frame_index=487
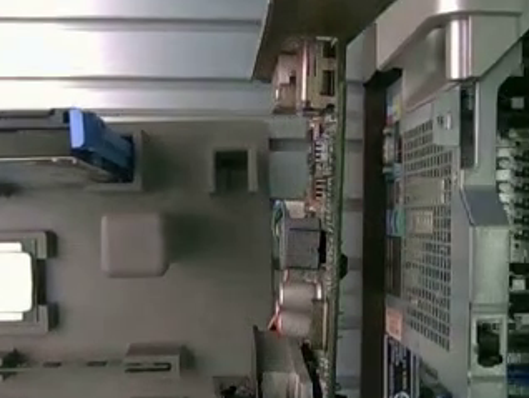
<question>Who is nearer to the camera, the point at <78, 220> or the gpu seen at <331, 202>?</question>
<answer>The gpu seen at <331, 202></answer>
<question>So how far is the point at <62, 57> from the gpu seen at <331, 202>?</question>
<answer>35cm</answer>
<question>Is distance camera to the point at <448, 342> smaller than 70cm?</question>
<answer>Yes</answer>
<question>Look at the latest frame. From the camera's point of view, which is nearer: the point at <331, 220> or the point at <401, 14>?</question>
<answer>The point at <331, 220></answer>
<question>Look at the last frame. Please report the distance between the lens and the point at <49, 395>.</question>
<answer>42cm</answer>
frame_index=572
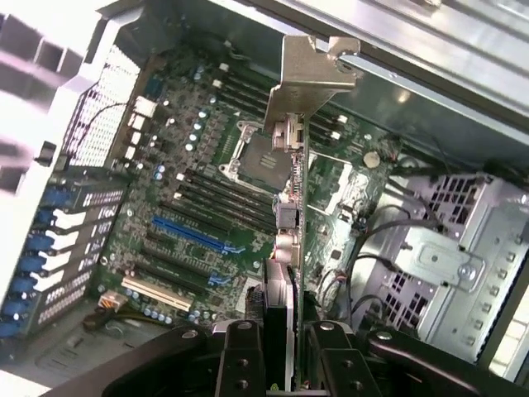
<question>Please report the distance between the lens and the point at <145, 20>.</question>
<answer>26cm</answer>
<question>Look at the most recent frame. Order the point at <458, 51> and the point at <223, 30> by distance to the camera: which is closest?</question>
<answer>The point at <223, 30></answer>
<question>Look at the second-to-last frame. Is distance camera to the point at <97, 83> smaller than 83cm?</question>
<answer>Yes</answer>
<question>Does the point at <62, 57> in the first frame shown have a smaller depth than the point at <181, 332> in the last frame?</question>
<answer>No</answer>
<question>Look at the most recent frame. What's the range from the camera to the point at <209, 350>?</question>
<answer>10cm</answer>
